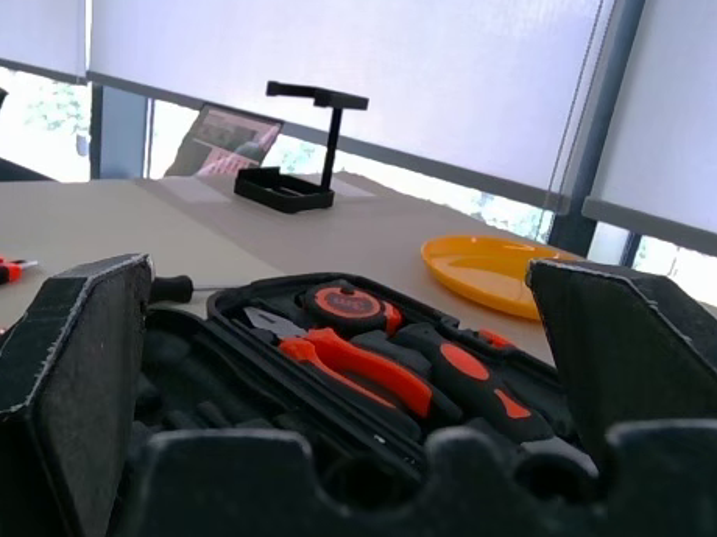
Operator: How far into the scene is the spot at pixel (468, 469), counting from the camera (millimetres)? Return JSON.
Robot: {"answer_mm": 49}
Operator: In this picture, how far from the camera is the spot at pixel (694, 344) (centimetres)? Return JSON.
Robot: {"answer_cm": 7}
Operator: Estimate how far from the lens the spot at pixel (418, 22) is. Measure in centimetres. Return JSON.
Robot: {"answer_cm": 106}
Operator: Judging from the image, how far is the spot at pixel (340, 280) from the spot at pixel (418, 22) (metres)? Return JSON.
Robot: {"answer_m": 0.75}
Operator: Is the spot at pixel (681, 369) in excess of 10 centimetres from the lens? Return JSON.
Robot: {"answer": false}
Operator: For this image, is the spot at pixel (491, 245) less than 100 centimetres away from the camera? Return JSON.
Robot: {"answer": true}
